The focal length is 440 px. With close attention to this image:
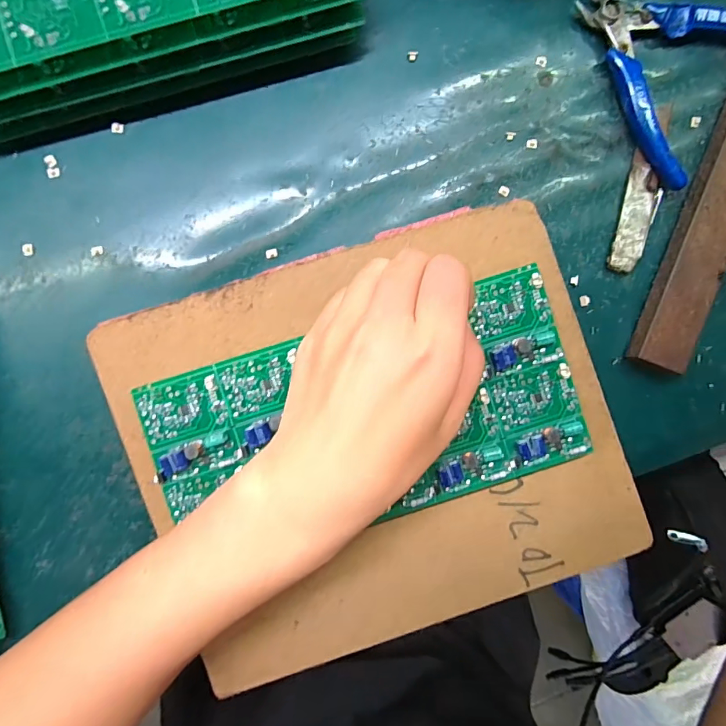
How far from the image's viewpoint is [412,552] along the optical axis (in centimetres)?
24.8

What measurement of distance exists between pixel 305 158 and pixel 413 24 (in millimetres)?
101

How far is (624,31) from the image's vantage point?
0.25m

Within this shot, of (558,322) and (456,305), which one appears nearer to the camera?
(456,305)

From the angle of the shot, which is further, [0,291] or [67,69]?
[0,291]

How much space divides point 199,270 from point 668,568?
0.65 meters

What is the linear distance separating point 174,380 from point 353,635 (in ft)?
0.56

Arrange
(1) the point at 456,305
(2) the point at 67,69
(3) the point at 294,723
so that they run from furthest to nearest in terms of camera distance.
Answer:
(3) the point at 294,723 → (2) the point at 67,69 → (1) the point at 456,305

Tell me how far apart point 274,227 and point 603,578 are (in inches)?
26.33

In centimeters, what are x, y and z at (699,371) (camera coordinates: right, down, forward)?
(20.6, 0.5, 26.1)

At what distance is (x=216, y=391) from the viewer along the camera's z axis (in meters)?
0.24

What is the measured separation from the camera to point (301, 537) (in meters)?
0.17

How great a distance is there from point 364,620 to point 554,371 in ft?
0.57

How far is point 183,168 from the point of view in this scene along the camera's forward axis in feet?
0.86

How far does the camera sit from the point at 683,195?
0.850 ft

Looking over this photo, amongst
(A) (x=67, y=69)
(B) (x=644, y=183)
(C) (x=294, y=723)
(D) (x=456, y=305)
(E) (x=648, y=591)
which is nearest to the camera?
(D) (x=456, y=305)

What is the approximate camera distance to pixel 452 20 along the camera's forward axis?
255 millimetres

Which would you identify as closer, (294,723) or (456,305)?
(456,305)

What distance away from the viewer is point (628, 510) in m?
0.24

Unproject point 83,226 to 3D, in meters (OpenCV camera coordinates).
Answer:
(-0.162, -0.080, 0.262)

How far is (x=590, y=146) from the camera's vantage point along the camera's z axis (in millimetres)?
259

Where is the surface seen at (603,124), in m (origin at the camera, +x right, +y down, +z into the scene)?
(0.146, -0.145, 0.259)

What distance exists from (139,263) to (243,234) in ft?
0.21
